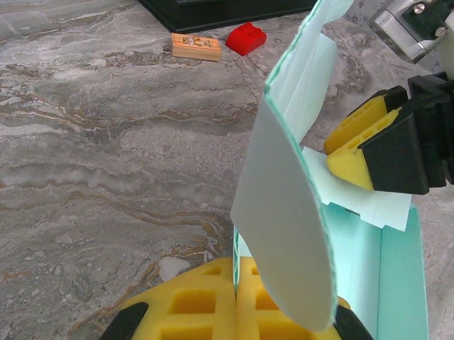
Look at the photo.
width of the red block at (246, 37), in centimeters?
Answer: 4 cm
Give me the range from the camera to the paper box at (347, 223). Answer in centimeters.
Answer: 25 cm
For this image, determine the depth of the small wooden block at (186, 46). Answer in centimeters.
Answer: 33 cm
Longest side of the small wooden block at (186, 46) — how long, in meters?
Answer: 0.06 m
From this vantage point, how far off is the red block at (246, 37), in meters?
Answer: 0.38 m
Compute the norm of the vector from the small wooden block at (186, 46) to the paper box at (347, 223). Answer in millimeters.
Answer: 267 mm
